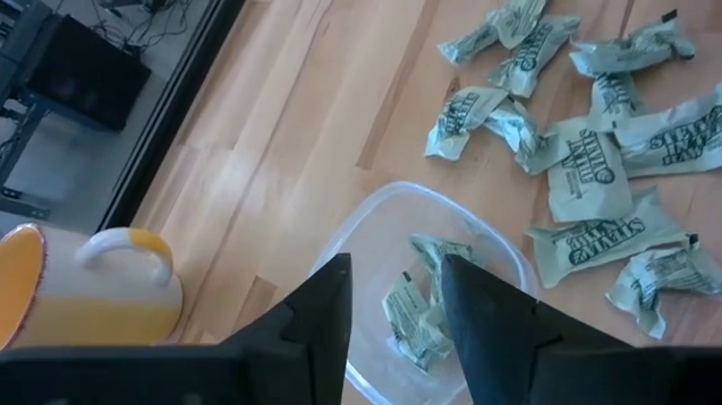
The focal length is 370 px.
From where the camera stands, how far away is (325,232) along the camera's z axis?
0.25 m

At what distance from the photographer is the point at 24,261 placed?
23.0 cm

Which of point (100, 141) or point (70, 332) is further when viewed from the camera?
point (100, 141)

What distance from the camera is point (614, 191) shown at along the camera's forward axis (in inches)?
6.40

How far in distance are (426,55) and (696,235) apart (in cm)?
18.3

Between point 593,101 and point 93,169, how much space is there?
2.81m

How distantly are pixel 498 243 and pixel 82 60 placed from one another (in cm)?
263.2

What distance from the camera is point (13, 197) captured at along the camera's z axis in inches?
104.50

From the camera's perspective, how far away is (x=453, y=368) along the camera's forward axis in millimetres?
178

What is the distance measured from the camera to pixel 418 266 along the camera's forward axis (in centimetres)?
20.7

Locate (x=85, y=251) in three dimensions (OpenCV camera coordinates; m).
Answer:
(-0.165, 0.030, 0.220)

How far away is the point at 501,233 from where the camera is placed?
7.58 inches

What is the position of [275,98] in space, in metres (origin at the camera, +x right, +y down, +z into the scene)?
(-0.074, -0.090, 0.319)

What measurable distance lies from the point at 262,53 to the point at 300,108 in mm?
95

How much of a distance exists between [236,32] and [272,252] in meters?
0.26

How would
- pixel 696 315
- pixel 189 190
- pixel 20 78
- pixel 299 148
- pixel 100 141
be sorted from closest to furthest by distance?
pixel 696 315 → pixel 299 148 → pixel 189 190 → pixel 20 78 → pixel 100 141

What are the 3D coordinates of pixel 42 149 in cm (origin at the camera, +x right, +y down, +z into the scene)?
(-236.6, -39.1, 272.7)

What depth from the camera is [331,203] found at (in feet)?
0.83

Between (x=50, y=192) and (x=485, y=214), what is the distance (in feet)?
10.40

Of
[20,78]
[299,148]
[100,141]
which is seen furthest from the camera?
[100,141]

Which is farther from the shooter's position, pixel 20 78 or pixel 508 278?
pixel 20 78

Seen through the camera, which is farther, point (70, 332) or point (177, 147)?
point (177, 147)

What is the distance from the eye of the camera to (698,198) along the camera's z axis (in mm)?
157
